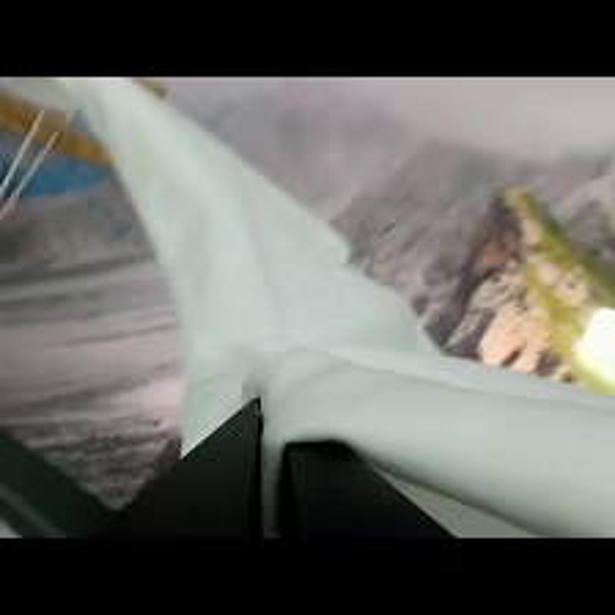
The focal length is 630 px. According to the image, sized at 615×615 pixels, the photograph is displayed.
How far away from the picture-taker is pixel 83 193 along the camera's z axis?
2.370ft

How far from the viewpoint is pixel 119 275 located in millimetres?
660

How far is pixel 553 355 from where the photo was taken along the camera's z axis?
481 mm

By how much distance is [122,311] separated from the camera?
2.104ft

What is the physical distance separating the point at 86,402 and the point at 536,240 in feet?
1.426

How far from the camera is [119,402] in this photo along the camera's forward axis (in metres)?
0.602

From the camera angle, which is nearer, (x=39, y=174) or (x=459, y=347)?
(x=459, y=347)

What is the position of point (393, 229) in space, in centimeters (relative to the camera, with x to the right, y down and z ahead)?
(11.4, -9.9, 56.6)

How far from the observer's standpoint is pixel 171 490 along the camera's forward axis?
133mm

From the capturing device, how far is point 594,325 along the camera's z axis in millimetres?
479

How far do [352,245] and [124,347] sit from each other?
9.59 inches

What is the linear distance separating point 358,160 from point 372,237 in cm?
8.7

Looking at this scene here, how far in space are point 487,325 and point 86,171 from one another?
19.16 inches

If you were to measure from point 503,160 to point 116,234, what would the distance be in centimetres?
39.5

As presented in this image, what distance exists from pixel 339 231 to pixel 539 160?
0.589ft

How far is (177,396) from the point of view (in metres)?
0.582

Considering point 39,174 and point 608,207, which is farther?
point 39,174

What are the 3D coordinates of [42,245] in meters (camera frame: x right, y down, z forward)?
(-0.255, -0.106, 0.714)

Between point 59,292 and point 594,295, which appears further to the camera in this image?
point 59,292

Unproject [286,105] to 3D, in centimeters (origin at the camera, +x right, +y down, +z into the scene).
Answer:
(2.1, -24.6, 66.2)

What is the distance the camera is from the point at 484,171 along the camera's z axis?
553 mm
